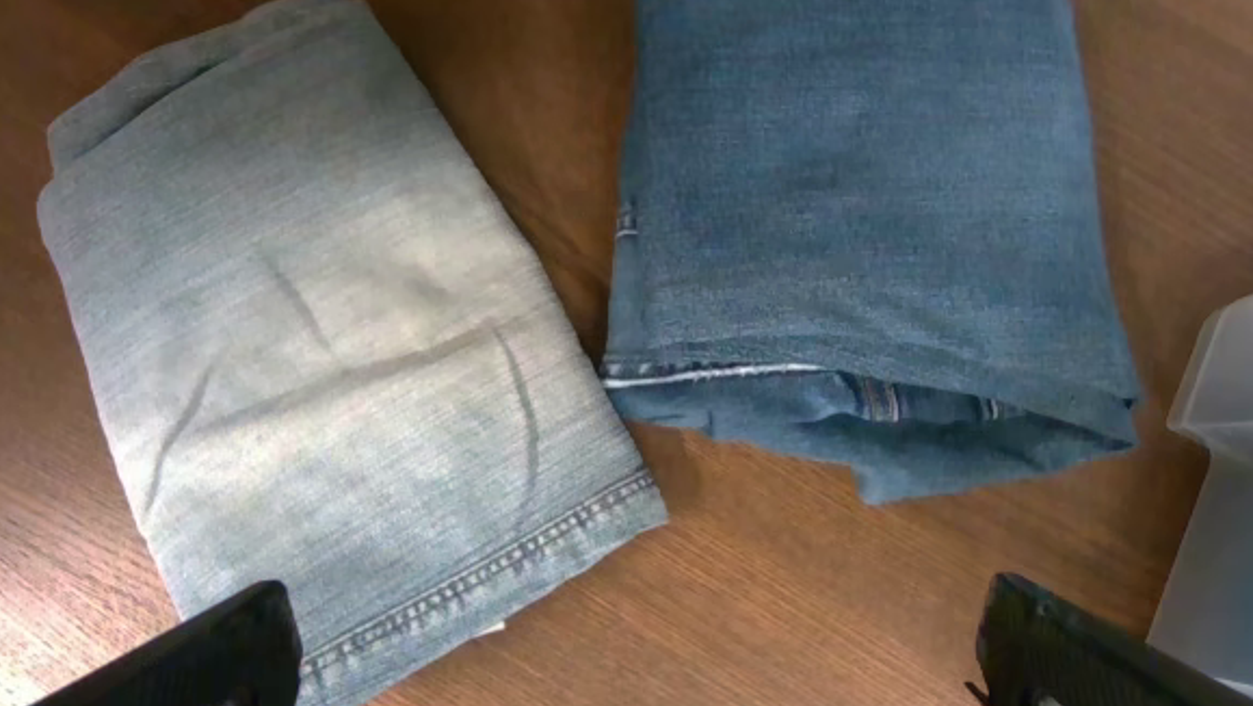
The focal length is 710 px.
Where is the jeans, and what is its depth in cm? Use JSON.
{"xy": [371, 445], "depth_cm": 24.6}
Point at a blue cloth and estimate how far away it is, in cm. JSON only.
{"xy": [866, 321], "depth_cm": 24.1}
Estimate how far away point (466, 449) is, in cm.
25.1
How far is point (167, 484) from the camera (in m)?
0.236
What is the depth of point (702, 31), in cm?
26.0
